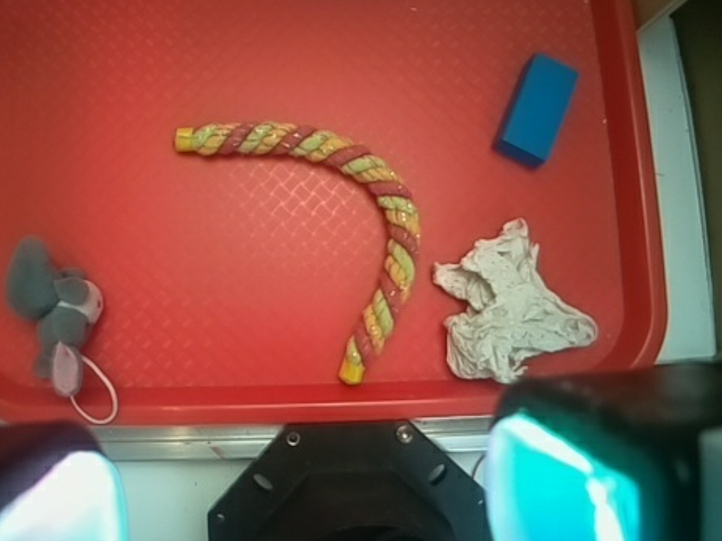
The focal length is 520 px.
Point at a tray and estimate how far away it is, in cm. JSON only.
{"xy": [108, 32], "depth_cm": 30.1}
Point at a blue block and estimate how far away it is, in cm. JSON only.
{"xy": [536, 116], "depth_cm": 29.1}
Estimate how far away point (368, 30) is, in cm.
30.5
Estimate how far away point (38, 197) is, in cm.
29.2
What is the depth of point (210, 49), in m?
0.301
